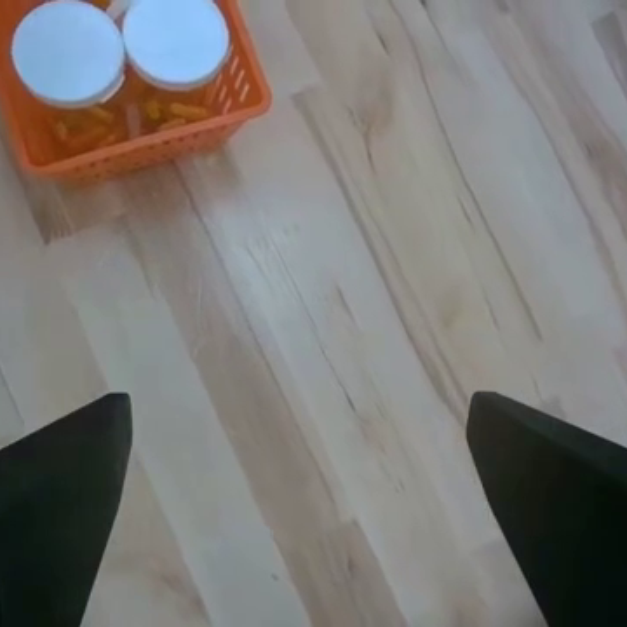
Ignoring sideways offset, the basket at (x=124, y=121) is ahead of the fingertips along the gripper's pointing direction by 20.1 cm.
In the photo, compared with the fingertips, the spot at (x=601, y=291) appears higher.
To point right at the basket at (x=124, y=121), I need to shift 7.2 cm left and 4.8 cm up.
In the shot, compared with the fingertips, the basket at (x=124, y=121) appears higher.
